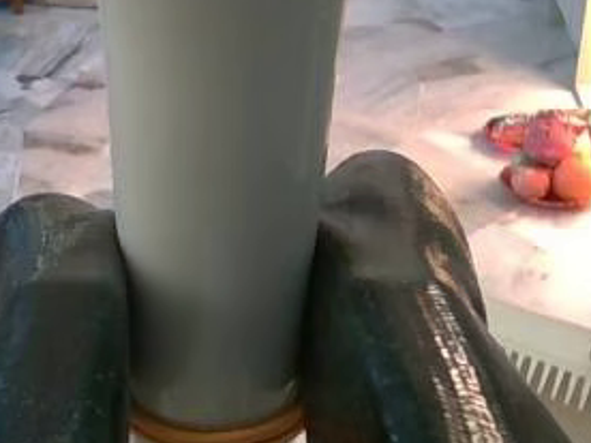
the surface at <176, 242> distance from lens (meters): 0.08
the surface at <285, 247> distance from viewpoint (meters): 0.08
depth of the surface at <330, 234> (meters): 0.09
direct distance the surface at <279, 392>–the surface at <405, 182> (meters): 0.03
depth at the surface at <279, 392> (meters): 0.09
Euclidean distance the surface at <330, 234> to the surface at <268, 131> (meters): 0.02
